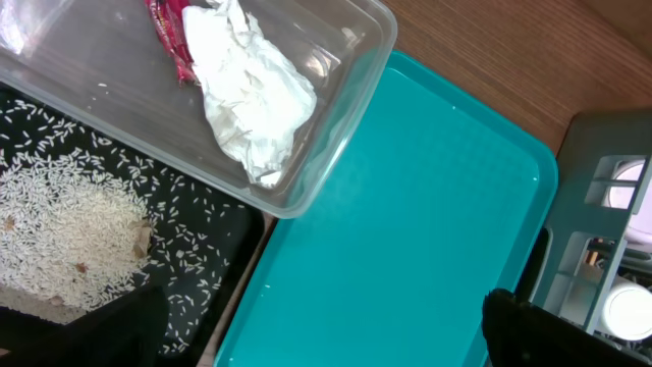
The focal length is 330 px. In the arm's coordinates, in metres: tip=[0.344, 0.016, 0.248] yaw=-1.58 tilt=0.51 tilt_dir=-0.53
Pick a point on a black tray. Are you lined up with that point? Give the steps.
Black tray: pixel (234, 229)
Spot straight below the gripper: (260, 211)
Gap right in the image: about -0.025 m
Gap up in the image: about -0.018 m
Image right, in the arm's axes = (cos(yaw), sin(yaw)) = (cos(-1.58), sin(-1.58)) = (-0.009, -1.000)
Image up, in the arm's axes = (-sin(yaw), cos(yaw)) = (1.000, -0.009)
Move = gap right * image right + gap up * image up = -0.025 * (-0.009, -1.000) + (-0.018) * (1.000, -0.009) = (-0.018, 0.025) m
Target = tip + move = (0.344, 0.016) + (-0.018, 0.025) = (0.326, 0.041) m
Length of the move = sqrt((-0.018)^2 + 0.025^2) = 0.031 m
Lined up (within 0.02 m)? 0.031 >= 0.02, so no
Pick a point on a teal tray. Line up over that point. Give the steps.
Teal tray: pixel (379, 271)
Spot straight below the gripper: (260, 211)
Gap right in the image: about 0.135 m
Gap up in the image: about -0.071 m
Image right, in the arm's axes = (cos(yaw), sin(yaw)) = (cos(-1.58), sin(-1.58)) = (-0.009, -1.000)
Image up, in the arm's axes = (-sin(yaw), cos(yaw)) = (1.000, -0.009)
Move = gap right * image right + gap up * image up = 0.135 * (-0.009, -1.000) + (-0.071) * (1.000, -0.009) = (-0.072, -0.134) m
Target = tip + move = (0.344, 0.016) + (-0.072, -0.134) = (0.272, -0.118) m
Length of the move = sqrt((-0.072)^2 + (-0.134)^2) = 0.152 m
Lined up to begin with (within 0.02 m)? 0.152 >= 0.02, so no
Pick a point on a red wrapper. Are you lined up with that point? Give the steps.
Red wrapper: pixel (173, 30)
Spot straight below the gripper: (260, 211)
Gap right in the image: about -0.075 m
Gap up in the image: about 0.157 m
Image right, in the arm's axes = (cos(yaw), sin(yaw)) = (cos(-1.58), sin(-1.58)) = (-0.009, -1.000)
Image up, in the arm's axes = (-sin(yaw), cos(yaw)) = (1.000, -0.009)
Move = gap right * image right + gap up * image up = -0.075 * (-0.009, -1.000) + 0.157 * (1.000, -0.009) = (0.158, 0.074) m
Target = tip + move = (0.344, 0.016) + (0.158, 0.074) = (0.502, 0.090) m
Length of the move = sqrt(0.158^2 + 0.074^2) = 0.174 m
Lined up (within 0.02 m)? 0.174 >= 0.02, so no
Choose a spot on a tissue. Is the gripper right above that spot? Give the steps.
Tissue: pixel (259, 95)
Spot straight below the gripper: (260, 211)
Gap right in the image: about -0.004 m
Gap up in the image: about 0.110 m
Image right, in the arm's axes = (cos(yaw), sin(yaw)) = (cos(-1.58), sin(-1.58)) = (-0.009, -1.000)
Image up, in the arm's axes = (-sin(yaw), cos(yaw)) = (1.000, -0.009)
Move = gap right * image right + gap up * image up = -0.004 * (-0.009, -1.000) + 0.110 * (1.000, -0.009) = (0.110, 0.003) m
Target = tip + move = (0.344, 0.016) + (0.110, 0.003) = (0.454, 0.019) m
Length of the move = sqrt(0.110^2 + 0.003^2) = 0.110 m
Lined up (within 0.02 m)? 0.110 >= 0.02, so no
